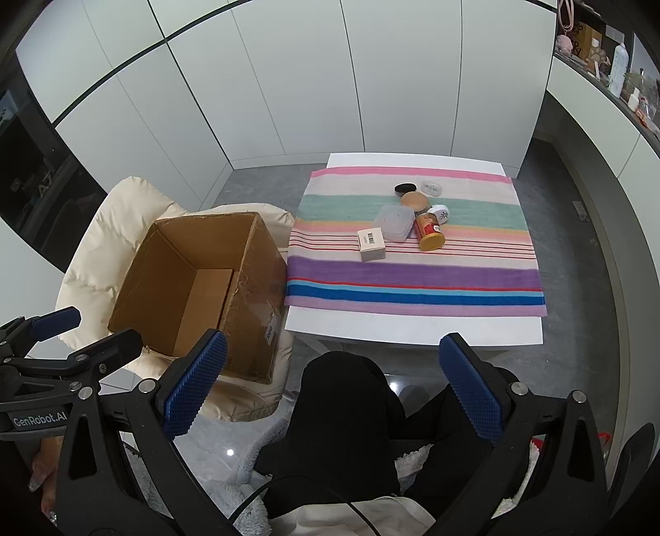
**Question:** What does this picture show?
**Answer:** A seated person faces a white table with a striped cloth and a few small containers on it, with an open box on a cream padded seat to the left and two black gripper arms with blue pads in the foreground.

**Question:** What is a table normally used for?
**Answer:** A table is normally used for putting things on, such as for eating or working.

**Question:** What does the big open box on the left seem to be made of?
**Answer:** It seems to be made of brown cardboard.

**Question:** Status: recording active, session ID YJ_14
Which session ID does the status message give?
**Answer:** The session ID is YJ_14.

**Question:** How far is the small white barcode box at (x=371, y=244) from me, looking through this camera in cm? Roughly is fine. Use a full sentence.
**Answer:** The range from the camera to the small white barcode box at (x=371, y=244) is 51 cm.

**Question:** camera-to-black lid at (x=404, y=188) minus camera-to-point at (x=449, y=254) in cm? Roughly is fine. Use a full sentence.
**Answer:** The black lid at (x=404, y=188) is more remote from the camera than the point at (x=449, y=254) by 10 cm.

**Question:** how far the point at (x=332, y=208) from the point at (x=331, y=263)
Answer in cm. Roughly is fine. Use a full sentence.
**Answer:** As the crow flies, the point at (x=332, y=208) to the point at (x=331, y=263) is 16 cm.

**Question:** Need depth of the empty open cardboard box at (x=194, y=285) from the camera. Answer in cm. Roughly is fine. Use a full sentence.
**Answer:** The distance between the lens and the empty open cardboard box at (x=194, y=285) is 63 cm.

